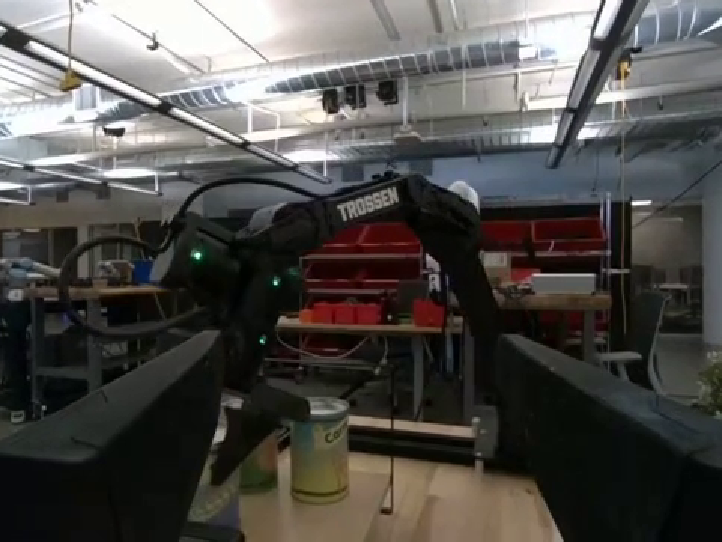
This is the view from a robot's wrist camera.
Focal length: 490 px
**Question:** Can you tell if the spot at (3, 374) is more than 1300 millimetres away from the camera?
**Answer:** Yep.

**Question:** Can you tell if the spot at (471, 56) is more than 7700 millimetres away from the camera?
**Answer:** Nope.

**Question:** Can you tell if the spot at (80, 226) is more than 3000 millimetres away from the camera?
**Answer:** Yep.

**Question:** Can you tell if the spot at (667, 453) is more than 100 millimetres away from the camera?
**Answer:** Nope.

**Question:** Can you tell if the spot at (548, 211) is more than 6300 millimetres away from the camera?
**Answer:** Nope.

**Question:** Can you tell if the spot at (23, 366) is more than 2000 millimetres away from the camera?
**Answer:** Yep.

